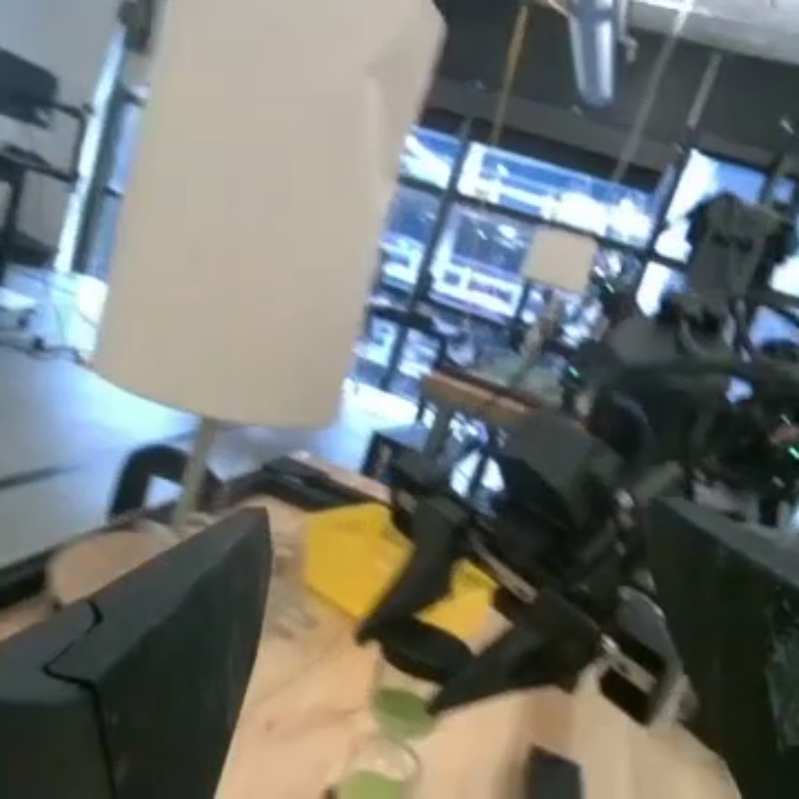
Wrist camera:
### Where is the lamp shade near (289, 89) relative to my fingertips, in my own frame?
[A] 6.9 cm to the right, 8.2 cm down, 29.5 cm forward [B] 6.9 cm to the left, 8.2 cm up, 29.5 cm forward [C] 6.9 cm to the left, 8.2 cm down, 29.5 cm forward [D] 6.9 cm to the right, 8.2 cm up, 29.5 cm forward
[B]

